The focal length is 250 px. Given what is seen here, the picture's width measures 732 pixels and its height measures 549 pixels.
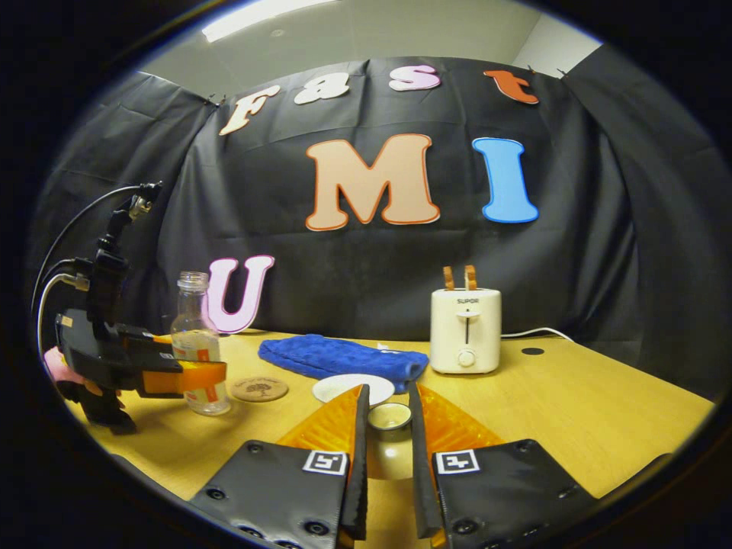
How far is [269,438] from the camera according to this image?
211mm

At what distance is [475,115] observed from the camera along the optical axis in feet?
2.064

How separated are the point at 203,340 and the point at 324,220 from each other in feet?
1.872

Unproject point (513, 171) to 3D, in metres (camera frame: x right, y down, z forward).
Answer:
(0.442, -0.369, 0.589)

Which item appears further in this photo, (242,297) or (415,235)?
(242,297)

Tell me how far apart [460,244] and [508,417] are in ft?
1.759

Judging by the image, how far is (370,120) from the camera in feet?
2.372

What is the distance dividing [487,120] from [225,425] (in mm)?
1103

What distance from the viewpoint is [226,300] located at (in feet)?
2.750

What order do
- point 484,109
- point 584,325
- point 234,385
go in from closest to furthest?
point 234,385 → point 584,325 → point 484,109

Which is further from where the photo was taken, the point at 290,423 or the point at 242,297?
the point at 242,297

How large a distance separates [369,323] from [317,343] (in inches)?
9.09

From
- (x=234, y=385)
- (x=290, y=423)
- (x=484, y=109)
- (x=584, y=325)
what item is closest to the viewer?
(x=290, y=423)

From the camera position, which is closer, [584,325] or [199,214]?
[584,325]

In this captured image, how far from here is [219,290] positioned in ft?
2.708

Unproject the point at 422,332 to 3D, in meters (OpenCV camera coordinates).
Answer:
(0.168, 0.202, 0.707)

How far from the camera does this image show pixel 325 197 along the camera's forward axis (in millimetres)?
727

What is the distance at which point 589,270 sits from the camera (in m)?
0.486

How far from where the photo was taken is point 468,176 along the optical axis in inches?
25.04

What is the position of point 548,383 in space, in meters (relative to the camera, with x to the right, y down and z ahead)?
(0.301, 0.208, 0.287)

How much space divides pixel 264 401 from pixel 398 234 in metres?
0.580

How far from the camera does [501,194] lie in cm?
60.4

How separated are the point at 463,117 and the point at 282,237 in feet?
2.599
